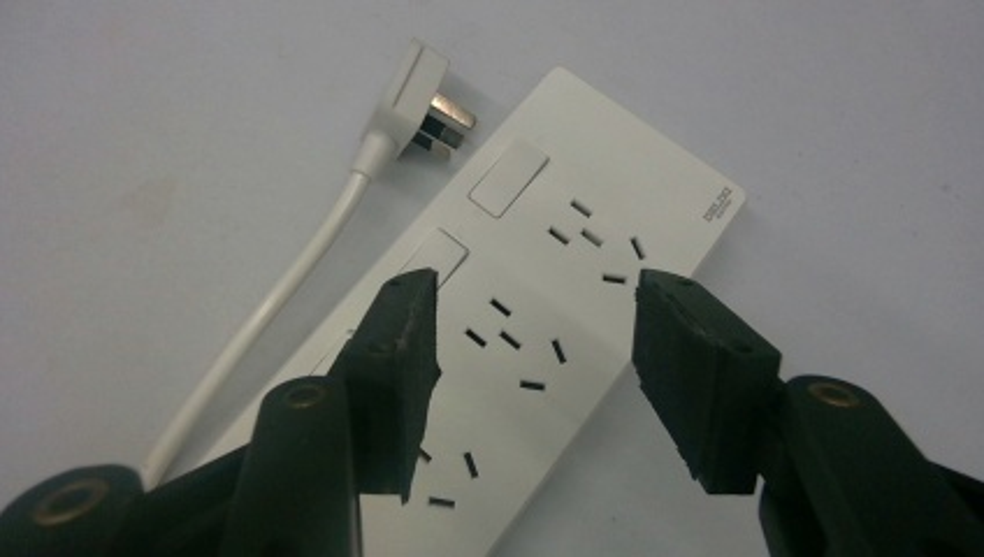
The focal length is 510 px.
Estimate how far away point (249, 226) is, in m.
0.20
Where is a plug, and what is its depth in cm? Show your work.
Position in the image: (418, 117)
Opposite edges: (381, 103), (459, 144)
Size in pixels = √((459 - 381)² + (144 - 103)²) = 88 px
Actual size ≈ 3.3 cm
Depth = focal length × actual size / size in pixels = 510 × 3.3 / 88 = 19.1 cm
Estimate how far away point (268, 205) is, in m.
0.20
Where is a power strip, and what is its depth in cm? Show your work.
Position in the image: (579, 203)
Opposite edges: (389, 250), (598, 405)
Size in pixels = √((598 - 389)² + (405 - 250)²) = 260 px
Actual size ≈ 8.4 cm
Depth = focal length × actual size / size in pixels = 510 × 8.4 / 260 = 16.5 cm
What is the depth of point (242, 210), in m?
0.20
